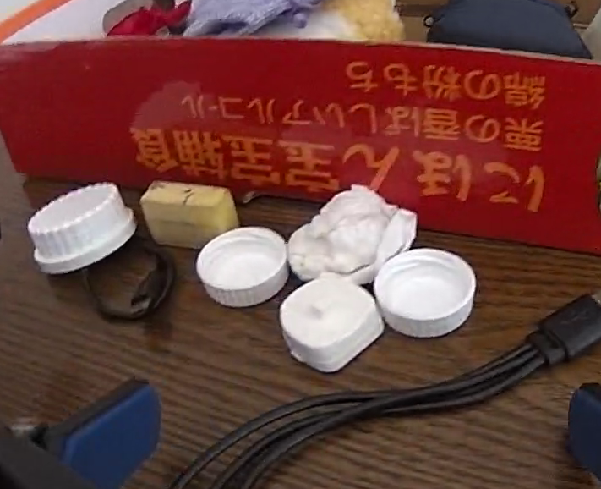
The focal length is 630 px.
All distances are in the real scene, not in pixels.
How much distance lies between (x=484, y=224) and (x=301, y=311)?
69 millimetres

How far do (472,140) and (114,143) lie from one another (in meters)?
0.142

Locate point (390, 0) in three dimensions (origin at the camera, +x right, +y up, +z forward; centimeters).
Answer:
(4.0, 11.1, 27.0)

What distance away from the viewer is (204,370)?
183 millimetres

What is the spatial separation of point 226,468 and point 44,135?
177 millimetres

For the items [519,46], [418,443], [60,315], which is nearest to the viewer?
[418,443]

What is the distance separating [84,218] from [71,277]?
2.6 centimetres

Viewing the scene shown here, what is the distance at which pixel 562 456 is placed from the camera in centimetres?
14.3

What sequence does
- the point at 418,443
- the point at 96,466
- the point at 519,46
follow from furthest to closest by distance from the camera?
the point at 519,46
the point at 418,443
the point at 96,466

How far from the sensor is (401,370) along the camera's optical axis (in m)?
0.172

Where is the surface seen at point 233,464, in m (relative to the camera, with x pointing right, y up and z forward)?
(-0.018, -0.056, 0.153)

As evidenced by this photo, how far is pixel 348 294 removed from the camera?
18.4cm

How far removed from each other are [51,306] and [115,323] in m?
0.030

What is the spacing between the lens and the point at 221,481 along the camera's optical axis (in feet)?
0.491

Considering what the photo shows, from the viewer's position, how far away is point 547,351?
163mm

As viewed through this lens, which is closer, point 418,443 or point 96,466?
point 96,466

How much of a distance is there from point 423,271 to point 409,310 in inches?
0.60

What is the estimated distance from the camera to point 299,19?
0.747 ft

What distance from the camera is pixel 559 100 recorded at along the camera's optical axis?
0.162 metres

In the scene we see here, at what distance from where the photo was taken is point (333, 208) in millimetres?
199

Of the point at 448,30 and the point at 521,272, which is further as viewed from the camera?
the point at 448,30

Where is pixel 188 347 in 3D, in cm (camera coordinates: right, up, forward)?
(-3.5, -3.1, 19.0)

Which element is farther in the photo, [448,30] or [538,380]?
[448,30]
